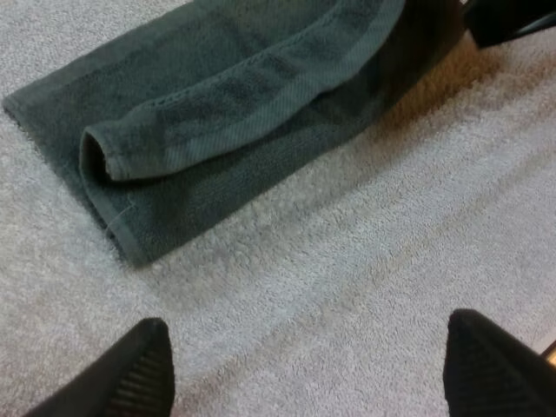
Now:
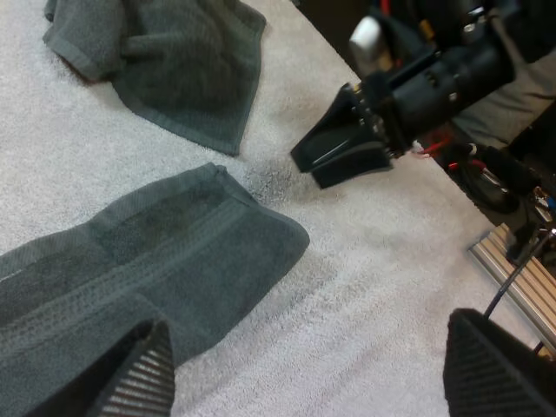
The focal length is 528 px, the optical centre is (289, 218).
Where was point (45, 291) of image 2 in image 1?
[167, 70]
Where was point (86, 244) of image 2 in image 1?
[206, 20]
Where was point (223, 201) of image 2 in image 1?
out of view
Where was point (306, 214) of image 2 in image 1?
out of view
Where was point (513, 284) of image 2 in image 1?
out of view
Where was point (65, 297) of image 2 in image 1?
[189, 78]
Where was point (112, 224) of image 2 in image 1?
out of view
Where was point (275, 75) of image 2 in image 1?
out of view
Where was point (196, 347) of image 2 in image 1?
[333, 140]
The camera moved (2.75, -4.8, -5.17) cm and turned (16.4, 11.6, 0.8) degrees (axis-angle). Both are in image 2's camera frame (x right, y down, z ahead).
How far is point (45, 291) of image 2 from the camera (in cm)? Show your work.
Same point in image 1: (167, 70)
Lens distortion: small
Without the rotation = (167, 70) rotated by (-16.4, -11.6, -0.8) degrees = (53, 223)
Parallax in y = 223 − 291 = -68 px
Pixels from centre = 223 − 218 = 5 px
Depth = (focal length × move down − pixels from centre × move ahead) ÷ parallax = (528 × (-4.8) − 5 × (-5.17)) ÷ (-68) = (-2534.4 − (-25.85)) ÷ (-68) = -2508.55 ÷ (-68) = 36.9 cm
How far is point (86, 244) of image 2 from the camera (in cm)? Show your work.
Same point in image 1: (206, 20)
Lens distortion: small
Without the rotation = (206, 20) rotated by (-16.4, -11.6, -0.8) degrees = (98, 176)
Parallax in y = 176 − 244 = -68 px
Pixels from centre = 176 − 218 = -42 px
Depth = (focal length × move down − pixels from centre × move ahead) ÷ parallax = (528 × (-4.8) − (-42) × (-5.17)) ÷ (-68) = (-2534.4 − 217.14) ÷ (-68) = -2751.54 ÷ (-68) = 40.5 cm
